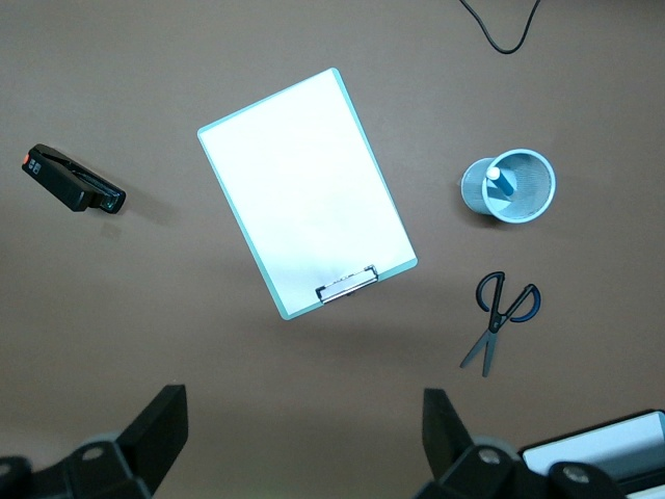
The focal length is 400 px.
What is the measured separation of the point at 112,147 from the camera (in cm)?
58.8

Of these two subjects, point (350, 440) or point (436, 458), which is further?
point (350, 440)

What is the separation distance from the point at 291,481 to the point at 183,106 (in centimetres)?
60.6

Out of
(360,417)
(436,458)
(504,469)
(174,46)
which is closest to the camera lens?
(504,469)

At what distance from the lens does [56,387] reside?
2.085ft

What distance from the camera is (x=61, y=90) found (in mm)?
579

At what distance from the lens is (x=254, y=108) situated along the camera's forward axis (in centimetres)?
57.6

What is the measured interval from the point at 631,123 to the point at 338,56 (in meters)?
0.429

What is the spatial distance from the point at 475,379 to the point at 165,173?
0.564 metres

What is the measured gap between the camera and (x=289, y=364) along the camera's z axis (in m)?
0.624

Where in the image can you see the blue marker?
(501, 181)

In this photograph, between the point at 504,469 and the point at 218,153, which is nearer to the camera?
the point at 504,469

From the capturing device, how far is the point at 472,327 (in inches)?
24.05

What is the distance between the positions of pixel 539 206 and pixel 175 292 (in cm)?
52.6

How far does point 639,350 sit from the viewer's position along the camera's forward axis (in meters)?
0.610

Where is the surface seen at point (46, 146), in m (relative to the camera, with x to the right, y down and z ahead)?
(-0.427, -0.156, 0.589)

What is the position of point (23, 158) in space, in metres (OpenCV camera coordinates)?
(-0.463, -0.138, 0.592)

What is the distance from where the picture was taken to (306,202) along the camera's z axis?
591 mm
